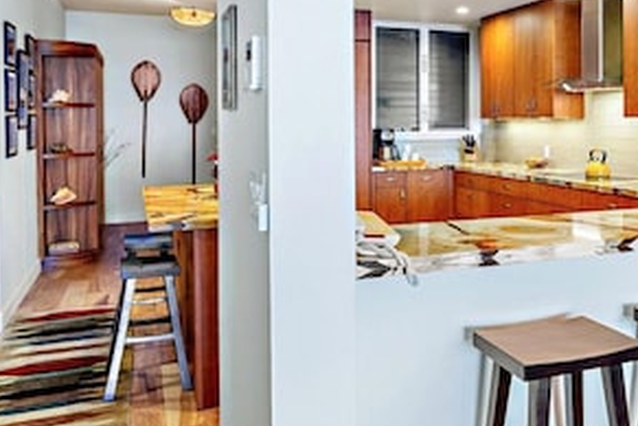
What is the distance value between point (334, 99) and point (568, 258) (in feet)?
2.89

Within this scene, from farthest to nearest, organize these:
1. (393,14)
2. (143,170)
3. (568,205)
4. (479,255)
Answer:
(143,170)
(393,14)
(568,205)
(479,255)

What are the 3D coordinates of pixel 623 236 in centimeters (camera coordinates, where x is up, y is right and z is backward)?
(-7, 88, -179)

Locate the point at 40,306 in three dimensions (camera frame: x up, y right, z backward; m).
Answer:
(-0.60, -1.82, -5.13)

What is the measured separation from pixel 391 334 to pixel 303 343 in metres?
0.46

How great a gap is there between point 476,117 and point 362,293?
533 cm

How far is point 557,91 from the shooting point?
5107 mm

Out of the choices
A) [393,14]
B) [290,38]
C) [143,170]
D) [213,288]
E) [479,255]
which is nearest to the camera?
[290,38]

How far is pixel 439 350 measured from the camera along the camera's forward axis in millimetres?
1859

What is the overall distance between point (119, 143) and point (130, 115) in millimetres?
335

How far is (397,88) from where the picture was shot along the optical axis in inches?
256

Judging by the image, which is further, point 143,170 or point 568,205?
point 143,170

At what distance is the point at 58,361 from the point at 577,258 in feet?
10.1

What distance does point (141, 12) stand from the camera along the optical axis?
758cm

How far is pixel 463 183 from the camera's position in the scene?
6.15 meters

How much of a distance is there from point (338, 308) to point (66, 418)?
89.7 inches

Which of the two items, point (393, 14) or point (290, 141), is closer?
point (290, 141)

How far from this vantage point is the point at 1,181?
178 inches

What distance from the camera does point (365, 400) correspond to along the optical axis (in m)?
1.83

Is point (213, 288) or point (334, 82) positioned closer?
point (334, 82)

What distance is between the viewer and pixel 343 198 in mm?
1411

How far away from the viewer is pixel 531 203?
493cm

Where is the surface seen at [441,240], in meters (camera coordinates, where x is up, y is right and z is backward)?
(-0.07, 0.35, -1.82)
